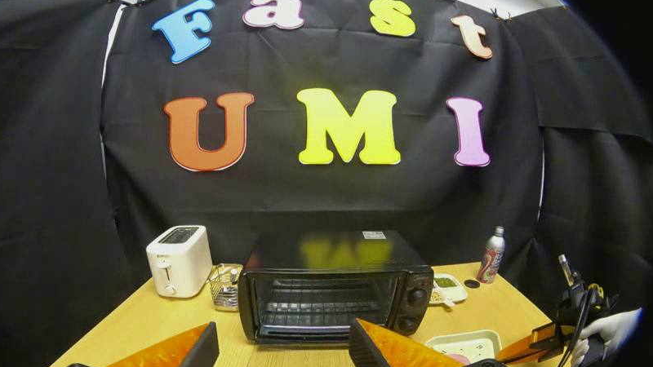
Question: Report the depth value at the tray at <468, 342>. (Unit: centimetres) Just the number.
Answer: 36.4

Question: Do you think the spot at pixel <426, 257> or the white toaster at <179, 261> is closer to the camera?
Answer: white toaster at <179, 261>

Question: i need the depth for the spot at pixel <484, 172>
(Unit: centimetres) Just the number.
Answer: 82.8

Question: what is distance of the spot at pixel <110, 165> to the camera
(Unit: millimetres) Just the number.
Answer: 669

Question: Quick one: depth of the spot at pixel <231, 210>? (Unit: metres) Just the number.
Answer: 0.746

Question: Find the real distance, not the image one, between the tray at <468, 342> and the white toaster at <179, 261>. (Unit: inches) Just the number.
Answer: 25.4

